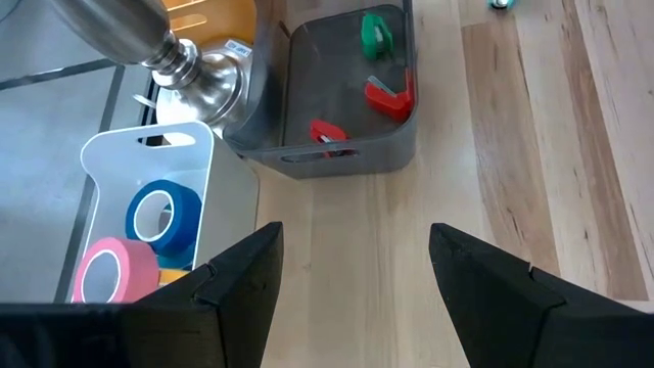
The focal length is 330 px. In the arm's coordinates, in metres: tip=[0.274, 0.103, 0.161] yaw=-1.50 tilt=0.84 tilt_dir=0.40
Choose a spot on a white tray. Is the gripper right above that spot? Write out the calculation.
White tray: at (154, 165)
Going straight down, the gripper lands at: (416, 296)
Offset right in the picture ≈ -0.229 m
Offset up in the picture ≈ 0.125 m
Picture right, in the arm's axes = (cos(yaw), sin(yaw)) = (cos(-1.50), sin(-1.50)) = (0.071, -0.997)
Picture up, in the arm's axes = (-sin(yaw), cos(yaw)) = (0.997, 0.071)
Move = offset right × picture right + offset up × picture up = -0.229 × (0.071, -0.997) + 0.125 × (0.997, 0.071) = (0.108, 0.237) m
Target = tip + move = (0.274, 0.103) + (0.108, 0.237) = (0.382, 0.340) m
Length of the move = √(0.108² + 0.237²) = 0.260 m
Lined up (within 0.02 m)? 0.260 ≥ 0.02, so no
